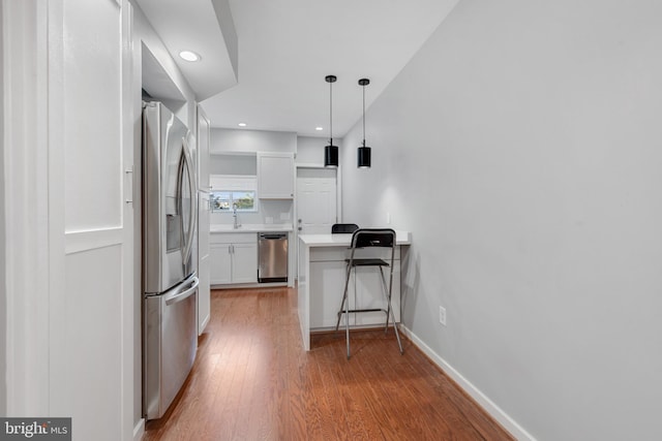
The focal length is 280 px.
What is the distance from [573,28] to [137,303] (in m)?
2.38

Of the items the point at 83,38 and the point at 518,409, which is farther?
the point at 518,409

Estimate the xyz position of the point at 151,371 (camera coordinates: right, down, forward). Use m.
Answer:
(-0.98, 0.82, 1.52)

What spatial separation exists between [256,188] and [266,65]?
101 inches

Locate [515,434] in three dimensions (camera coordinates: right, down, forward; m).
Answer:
(0.95, 1.10, 1.45)

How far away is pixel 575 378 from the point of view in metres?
1.17

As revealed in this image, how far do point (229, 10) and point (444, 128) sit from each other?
1.75 meters

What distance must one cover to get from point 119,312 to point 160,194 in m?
0.62

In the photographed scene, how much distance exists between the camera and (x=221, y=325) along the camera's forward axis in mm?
2949

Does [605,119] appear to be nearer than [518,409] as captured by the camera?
Yes

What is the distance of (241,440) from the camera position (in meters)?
1.43

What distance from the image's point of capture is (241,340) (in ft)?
8.54

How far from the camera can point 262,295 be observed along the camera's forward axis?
4.09 m

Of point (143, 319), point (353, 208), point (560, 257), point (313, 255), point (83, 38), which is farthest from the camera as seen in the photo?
point (353, 208)

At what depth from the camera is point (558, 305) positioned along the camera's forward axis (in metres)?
1.25

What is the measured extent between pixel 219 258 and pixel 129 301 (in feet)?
10.6

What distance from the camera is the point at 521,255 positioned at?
143 centimetres

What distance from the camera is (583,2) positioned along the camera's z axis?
3.67ft

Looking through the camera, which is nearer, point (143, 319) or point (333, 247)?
point (143, 319)

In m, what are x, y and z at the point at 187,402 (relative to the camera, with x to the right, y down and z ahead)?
(-0.88, 1.12, 1.73)

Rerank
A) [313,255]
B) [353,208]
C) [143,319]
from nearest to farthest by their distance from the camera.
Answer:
[143,319] → [313,255] → [353,208]

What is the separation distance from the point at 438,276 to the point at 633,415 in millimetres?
1233

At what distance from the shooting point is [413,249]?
8.46 feet
